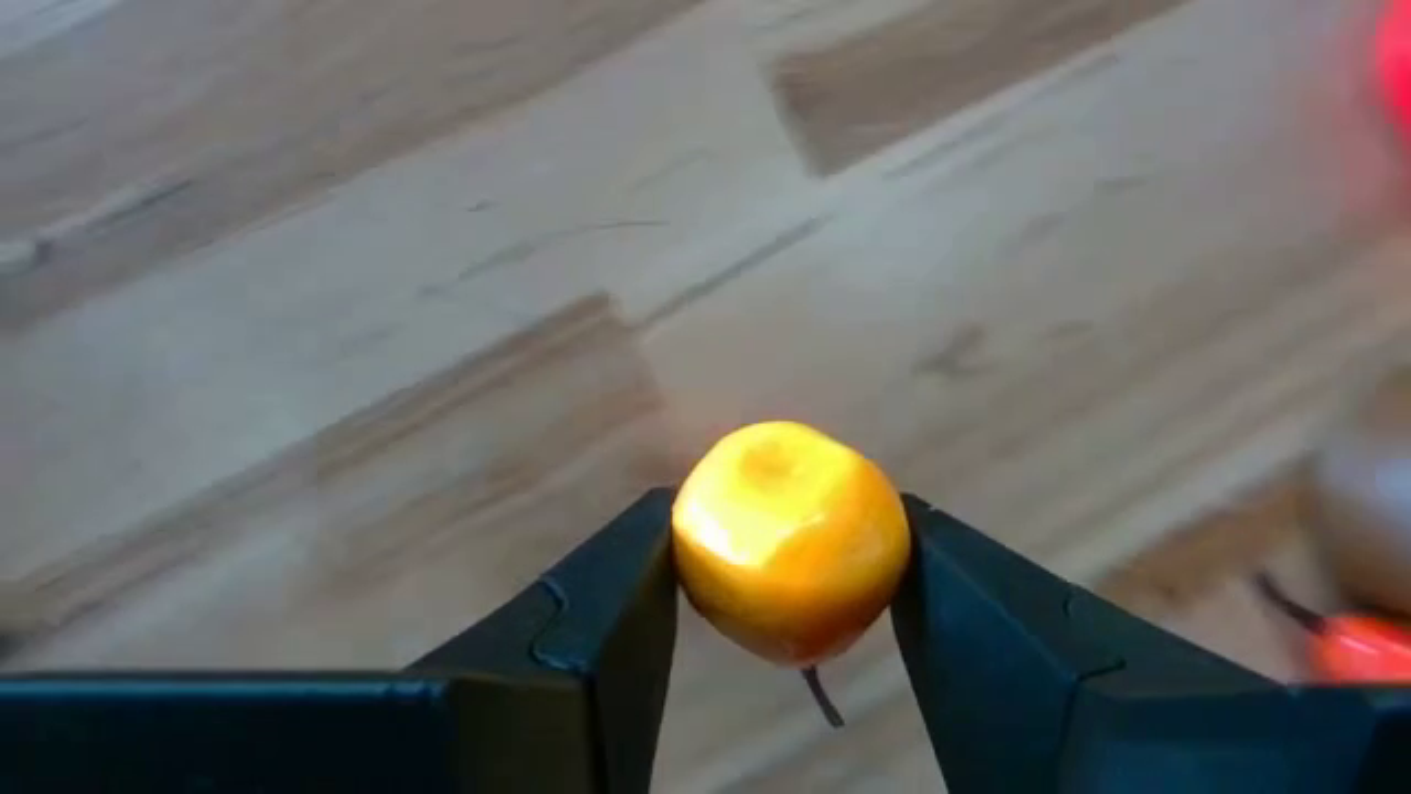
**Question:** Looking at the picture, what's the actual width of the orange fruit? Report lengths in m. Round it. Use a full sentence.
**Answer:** A grasp on the orange fruit requires a jaw opening of about 0.03m.

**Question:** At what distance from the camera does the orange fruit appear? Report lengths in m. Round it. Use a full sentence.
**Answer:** Seen from the camera, the orange fruit lies at a depth of 0.09m.

